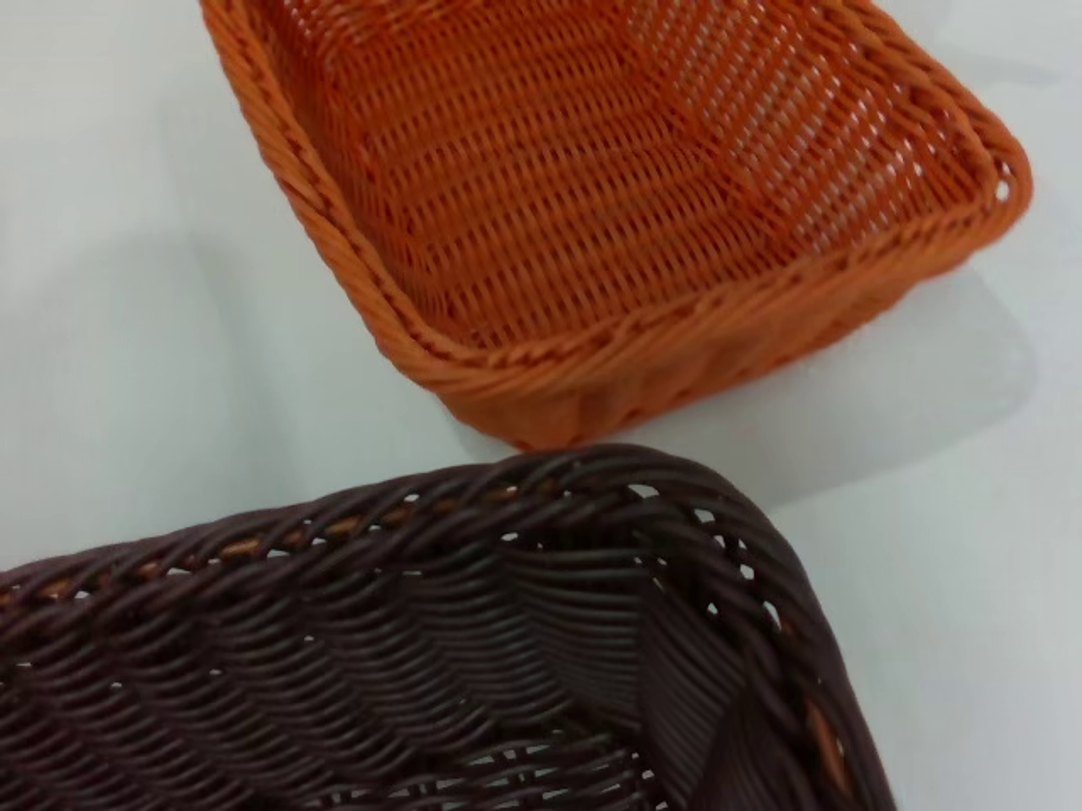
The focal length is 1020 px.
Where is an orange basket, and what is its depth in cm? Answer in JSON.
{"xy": [587, 212], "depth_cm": 38.2}
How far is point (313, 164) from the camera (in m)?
0.299
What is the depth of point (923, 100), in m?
0.315
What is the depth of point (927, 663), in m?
0.292
